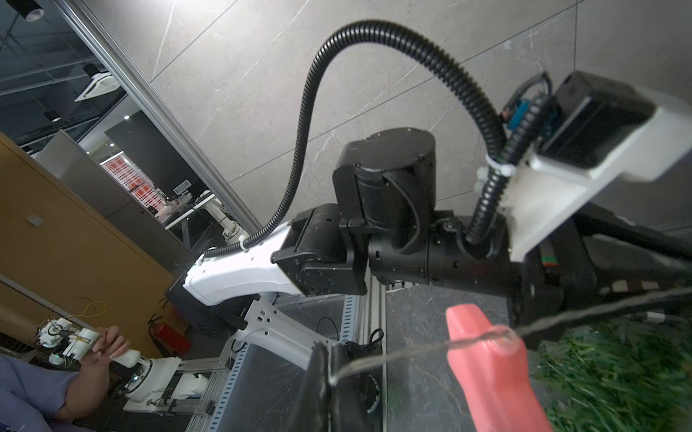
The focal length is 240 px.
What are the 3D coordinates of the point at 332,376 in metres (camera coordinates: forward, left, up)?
(0.073, 0.000, -0.045)

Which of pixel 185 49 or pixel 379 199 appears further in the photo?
pixel 185 49

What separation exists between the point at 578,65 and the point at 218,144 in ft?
2.283

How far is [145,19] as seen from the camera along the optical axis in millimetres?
446

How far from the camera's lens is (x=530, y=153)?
0.114 metres

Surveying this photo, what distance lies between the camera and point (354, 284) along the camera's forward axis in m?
0.205

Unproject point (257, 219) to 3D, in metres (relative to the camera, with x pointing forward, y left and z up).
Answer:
(0.705, 0.221, -0.008)

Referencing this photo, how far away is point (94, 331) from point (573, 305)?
3.612 feet

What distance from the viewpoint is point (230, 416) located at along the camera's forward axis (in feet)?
2.105

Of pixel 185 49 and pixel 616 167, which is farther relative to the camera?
pixel 185 49

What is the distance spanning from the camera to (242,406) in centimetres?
64.4

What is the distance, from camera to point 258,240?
27.0 centimetres

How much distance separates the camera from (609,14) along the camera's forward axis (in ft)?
1.137

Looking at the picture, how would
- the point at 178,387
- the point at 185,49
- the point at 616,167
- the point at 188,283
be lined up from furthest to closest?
the point at 178,387 → the point at 185,49 → the point at 188,283 → the point at 616,167

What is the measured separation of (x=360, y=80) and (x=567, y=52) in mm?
323

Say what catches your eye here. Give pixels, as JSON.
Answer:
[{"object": "pink star", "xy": [487, 373]}]

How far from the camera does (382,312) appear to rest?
633mm

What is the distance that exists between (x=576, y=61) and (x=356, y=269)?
1.609 ft
